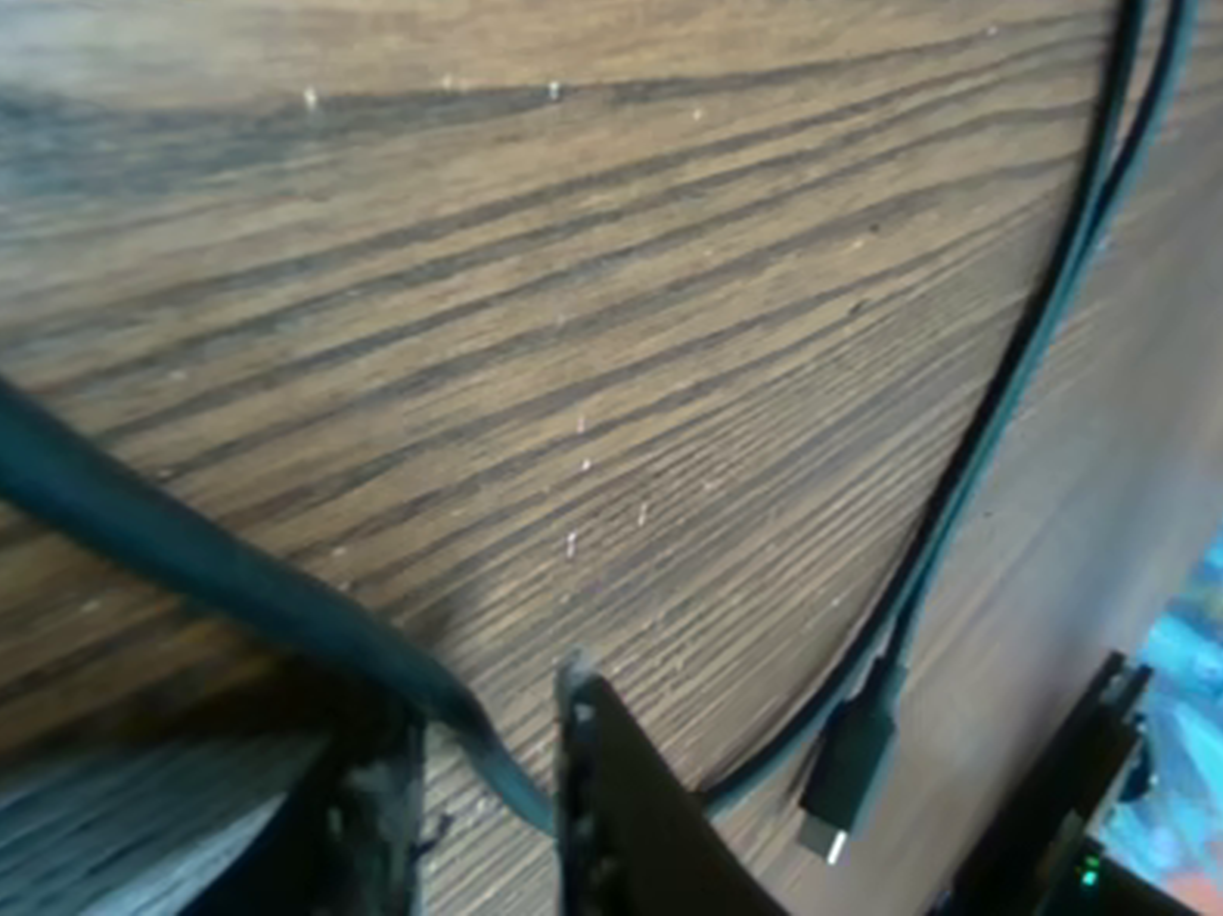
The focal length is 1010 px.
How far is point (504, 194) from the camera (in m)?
0.085
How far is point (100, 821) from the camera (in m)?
0.078
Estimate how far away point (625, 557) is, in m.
0.122
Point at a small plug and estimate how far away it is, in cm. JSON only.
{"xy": [858, 734], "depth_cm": 20.2}
